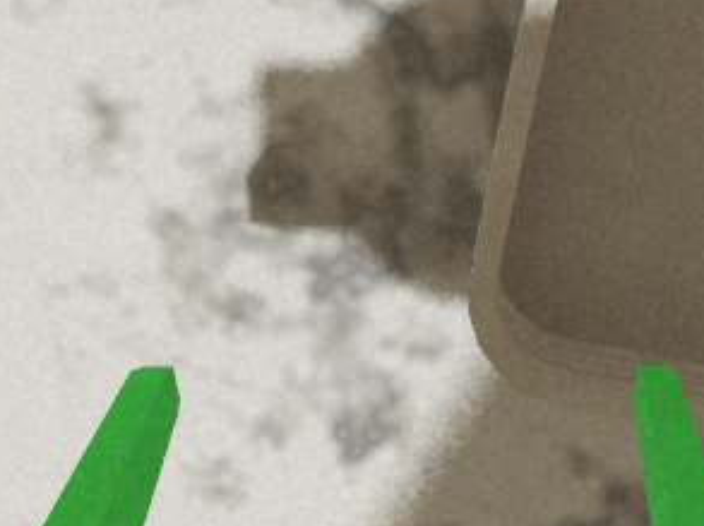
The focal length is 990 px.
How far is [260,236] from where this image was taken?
164 mm

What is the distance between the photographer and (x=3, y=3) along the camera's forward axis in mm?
156

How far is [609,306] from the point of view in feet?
0.507

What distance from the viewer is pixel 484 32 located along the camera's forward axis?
0.145 metres

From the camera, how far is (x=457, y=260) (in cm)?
15.9

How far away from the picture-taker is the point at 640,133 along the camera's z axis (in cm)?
14.3

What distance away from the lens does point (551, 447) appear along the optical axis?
16.9 centimetres
